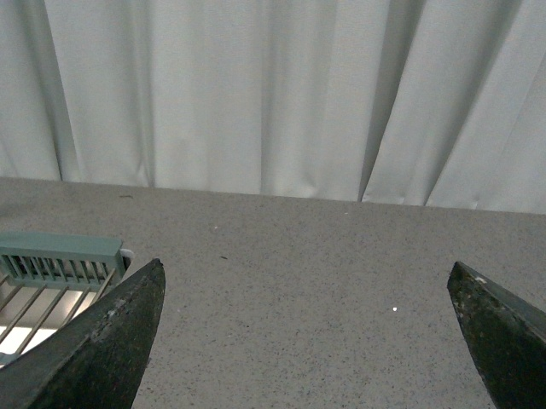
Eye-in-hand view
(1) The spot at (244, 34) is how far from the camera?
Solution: 49.4 cm
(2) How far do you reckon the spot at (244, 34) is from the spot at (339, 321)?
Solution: 42.0 cm
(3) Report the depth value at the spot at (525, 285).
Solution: 49.7 cm
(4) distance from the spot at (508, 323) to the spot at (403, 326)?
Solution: 38.0 cm
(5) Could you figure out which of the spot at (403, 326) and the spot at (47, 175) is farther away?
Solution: The spot at (47, 175)
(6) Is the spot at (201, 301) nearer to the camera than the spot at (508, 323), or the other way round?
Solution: The spot at (508, 323)
